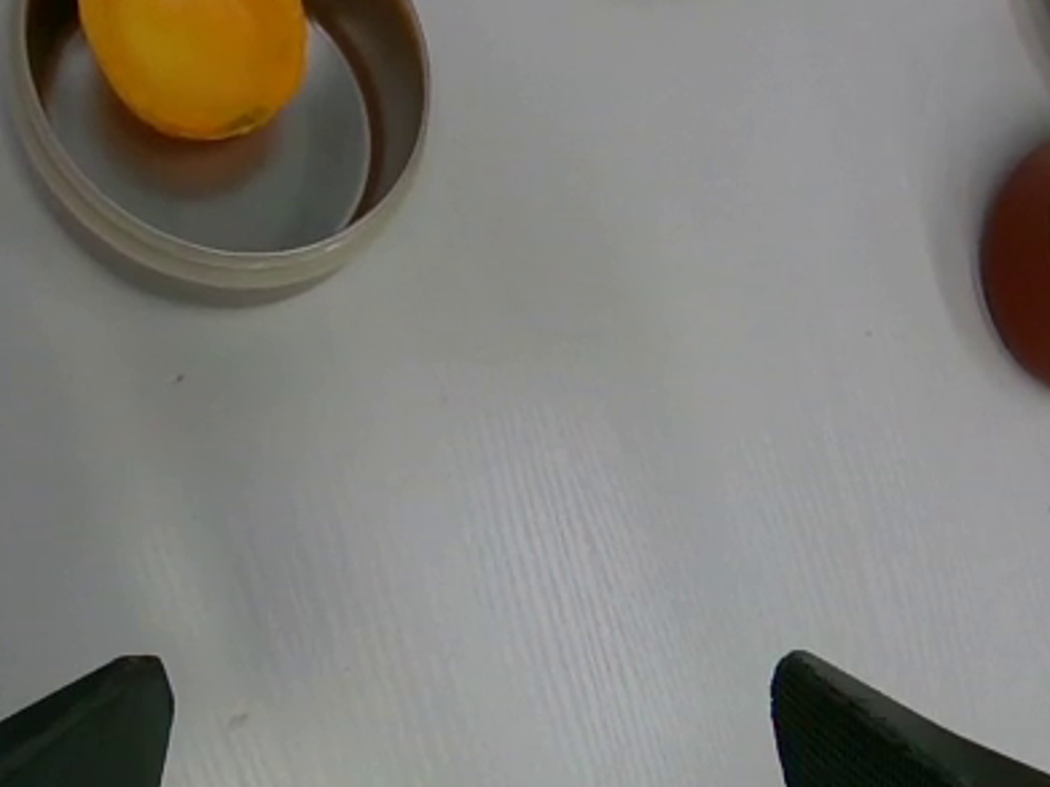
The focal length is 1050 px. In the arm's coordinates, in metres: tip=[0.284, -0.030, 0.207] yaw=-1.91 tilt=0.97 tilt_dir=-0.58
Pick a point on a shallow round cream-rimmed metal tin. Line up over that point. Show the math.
Shallow round cream-rimmed metal tin: pixel (253, 216)
Where the gripper would land: (276, 646)
Offset right in the image ≈ -0.009 m
Offset up in the image ≈ 0.134 m
Image right, in the arm's axes = (cos(yaw), sin(yaw)) = (cos(-1.91), sin(-1.91)) = (-0.333, -0.943)
Image up, in the arm's axes = (-sin(yaw), cos(yaw)) = (0.943, -0.333)
Move = offset right · image right + offset up · image up = -0.009 · (-0.333, -0.943) + 0.134 · (0.943, -0.333) = (0.129, -0.036) m
Target = tip + move = (0.284, -0.030) + (0.129, -0.036) = (0.413, -0.066) m
Distance to move = √(0.129² + (-0.036)²) = 0.134 m
Already lined up (within 0.02 m)? 0.134 ≥ 0.02, so no
